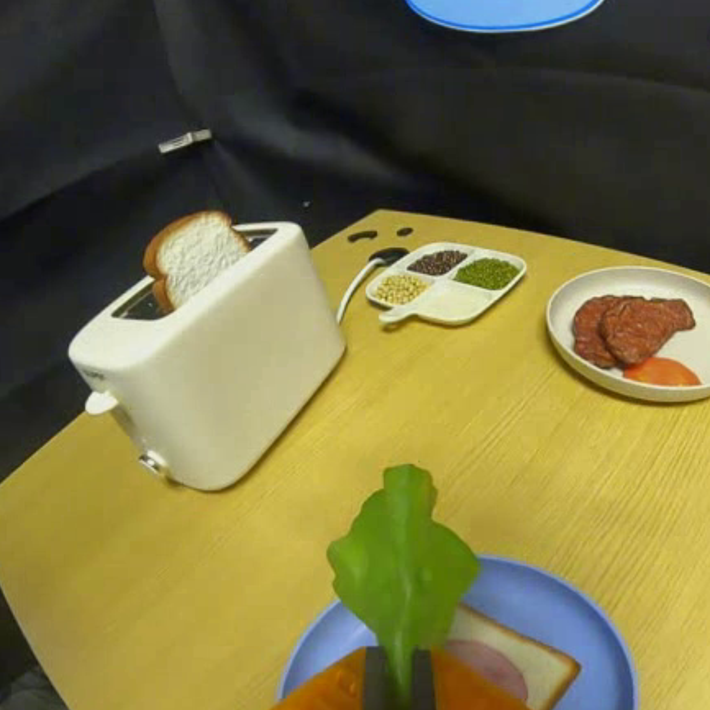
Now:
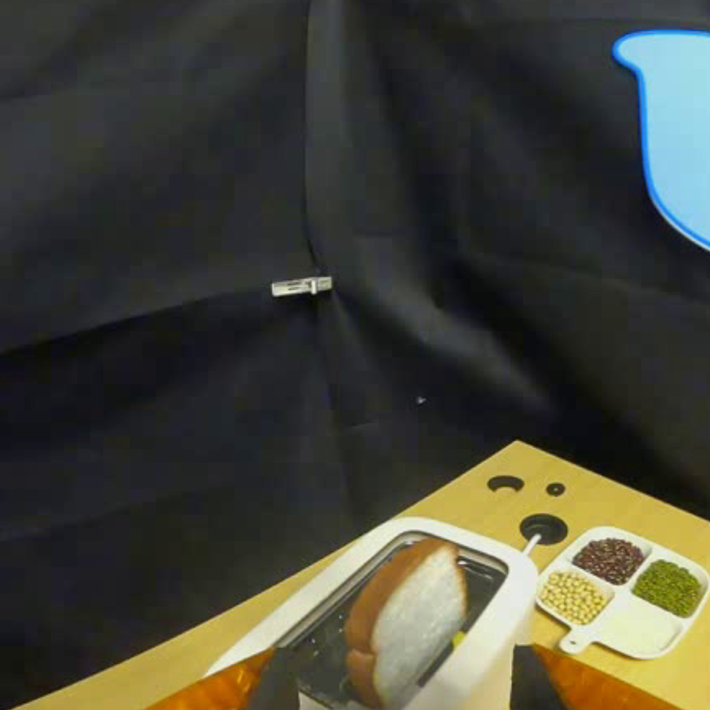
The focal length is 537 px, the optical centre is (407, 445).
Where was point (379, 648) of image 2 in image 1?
[167, 274]
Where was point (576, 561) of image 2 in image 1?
[407, 268]
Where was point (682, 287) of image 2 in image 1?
[459, 62]
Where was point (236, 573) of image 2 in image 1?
hidden
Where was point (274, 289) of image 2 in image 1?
[161, 148]
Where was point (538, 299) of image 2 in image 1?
[362, 100]
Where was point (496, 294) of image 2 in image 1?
[332, 105]
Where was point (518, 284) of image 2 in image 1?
[345, 93]
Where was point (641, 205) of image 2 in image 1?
[407, 14]
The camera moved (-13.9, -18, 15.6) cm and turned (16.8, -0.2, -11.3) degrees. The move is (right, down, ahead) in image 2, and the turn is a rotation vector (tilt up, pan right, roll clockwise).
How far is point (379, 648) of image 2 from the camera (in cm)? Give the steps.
Match in image 1: (167, 274)
Lens distortion: too large to triangulate
Depth ~ 21.6 cm
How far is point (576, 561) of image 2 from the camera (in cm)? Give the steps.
Match in image 1: (407, 268)
Lens distortion: too large to triangulate
Depth ~ 51.6 cm
